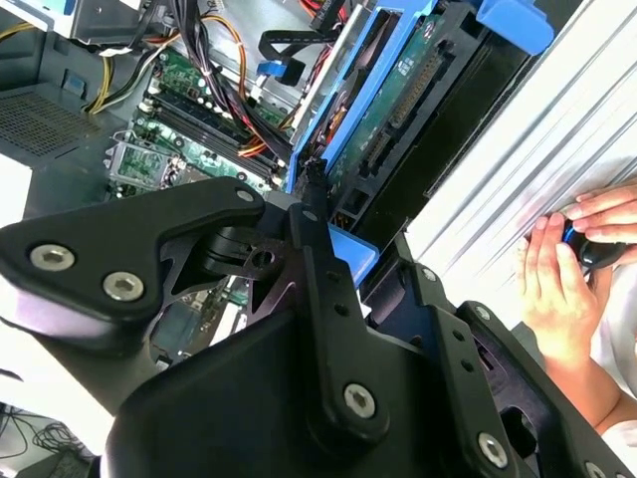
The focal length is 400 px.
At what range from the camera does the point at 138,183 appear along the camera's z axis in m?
0.433

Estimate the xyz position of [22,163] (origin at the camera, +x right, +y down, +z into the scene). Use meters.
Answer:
(-0.222, -0.055, 0.294)

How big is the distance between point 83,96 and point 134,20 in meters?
0.151

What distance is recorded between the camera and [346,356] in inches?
2.81

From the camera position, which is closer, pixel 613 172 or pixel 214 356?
pixel 214 356

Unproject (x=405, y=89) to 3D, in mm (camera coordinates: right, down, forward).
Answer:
(25, -42, 112)

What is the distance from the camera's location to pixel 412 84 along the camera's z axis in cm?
11.1

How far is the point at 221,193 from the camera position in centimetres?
10.3

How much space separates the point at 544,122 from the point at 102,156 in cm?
45.6

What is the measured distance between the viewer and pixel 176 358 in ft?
1.330

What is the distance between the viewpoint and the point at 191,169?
43.3 cm

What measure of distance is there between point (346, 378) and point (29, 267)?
0.053m

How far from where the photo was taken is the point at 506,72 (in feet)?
0.346

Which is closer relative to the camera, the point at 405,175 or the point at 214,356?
the point at 214,356

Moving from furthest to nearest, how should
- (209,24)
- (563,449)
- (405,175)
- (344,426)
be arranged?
(209,24), (405,175), (563,449), (344,426)

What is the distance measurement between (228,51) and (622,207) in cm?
41.6

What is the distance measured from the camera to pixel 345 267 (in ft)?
0.320

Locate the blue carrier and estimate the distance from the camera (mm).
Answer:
(374, 88), 129 mm
